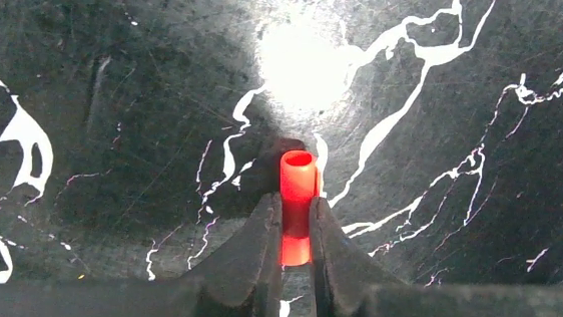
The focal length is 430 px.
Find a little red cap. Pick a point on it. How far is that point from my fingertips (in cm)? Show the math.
Where the fingertips would meet: at (294, 204), depth ≈ 14.9 cm
Little red cap: at (298, 180), depth ≈ 13.4 cm
Forward = object depth - fingertip depth = 13.4 - 14.9 = -1.5 cm
Right of the fingertips ≈ 0.1 cm
Down from the fingertips ≈ -0.9 cm
Straight-line distance = sqrt(forward^2 + right^2 + down^2) = sqrt((-1.5)^2 + 0.1^2 + (-0.9)^2) = 1.8 cm
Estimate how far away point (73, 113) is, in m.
0.11
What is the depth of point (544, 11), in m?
0.14
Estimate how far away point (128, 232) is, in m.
0.14
